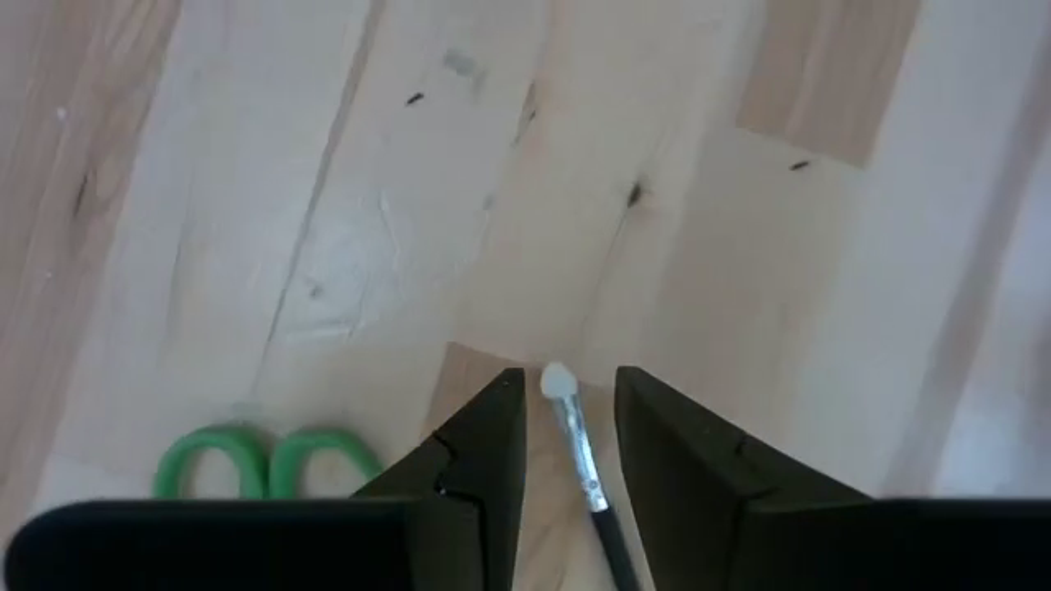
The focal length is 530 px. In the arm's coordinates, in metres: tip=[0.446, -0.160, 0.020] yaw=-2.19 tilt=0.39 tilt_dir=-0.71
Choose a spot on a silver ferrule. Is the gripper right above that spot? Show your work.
Silver ferrule: at (567, 404)
Where the gripper would land: (565, 380)
Offset right in the image ≈ 0.000 m
Offset up in the image ≈ -0.006 m
Image right, in the arm's axes = (cos(yaw), sin(yaw)) = (cos(-2.19), sin(-2.19)) = (-0.580, -0.814)
Image up, in the arm's axes = (-sin(yaw), cos(yaw)) = (0.814, -0.580)
Move = offset right × image right + offset up × image up = 0.000 × (-0.580, -0.814) + (-0.006) × (0.814, -0.580) = (-0.005, 0.003) m
Target = tip + move = (0.446, -0.160) + (-0.005, 0.003) = (0.441, -0.157) m
Length of the move = √((-0.005)² + 0.003²) = 0.006 m
Lined up (within 0.02 m)? 0.006 < 0.02, so yes
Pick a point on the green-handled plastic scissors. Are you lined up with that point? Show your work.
Green-handled plastic scissors: at (268, 476)
Where the gripper would land: (565, 380)
Offset right in the image ≈ -0.075 m
Offset up in the image ≈ -0.024 m
Image right, in the arm's axes = (cos(yaw), sin(yaw)) = (cos(-2.19), sin(-2.19)) = (-0.580, -0.814)
Image up, in the arm's axes = (-sin(yaw), cos(yaw)) = (0.814, -0.580)
Move = offset right × image right + offset up × image up = -0.075 × (-0.580, -0.814) + (-0.024) × (0.814, -0.580) = (0.024, 0.075) m
Target = tip + move = (0.446, -0.160) + (0.024, 0.075) = (0.470, -0.085) m
Length of the move = √(0.024² + 0.075²) = 0.079 m
Lined up (within 0.02 m)? 0.079 ≥ 0.02, so no
